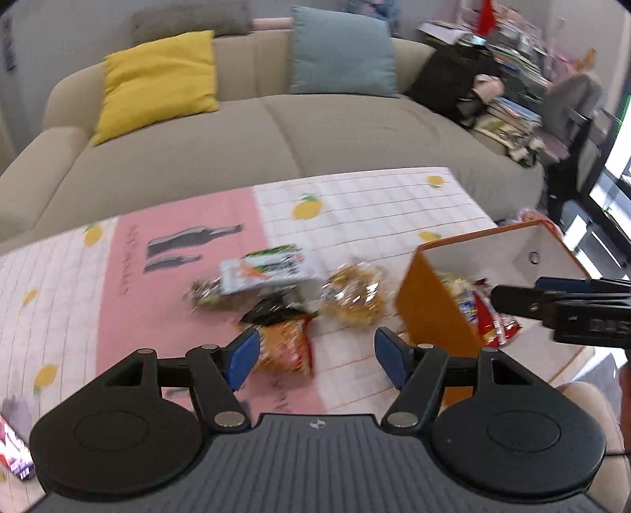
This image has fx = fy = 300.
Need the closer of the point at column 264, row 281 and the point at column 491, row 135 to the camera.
the point at column 264, row 281

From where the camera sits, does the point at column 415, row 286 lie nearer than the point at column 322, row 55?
yes

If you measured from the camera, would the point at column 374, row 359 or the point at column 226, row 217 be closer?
the point at column 374, row 359

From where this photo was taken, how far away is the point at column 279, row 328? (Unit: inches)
12.9 in

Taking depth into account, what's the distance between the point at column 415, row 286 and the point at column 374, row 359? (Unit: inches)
4.1 in

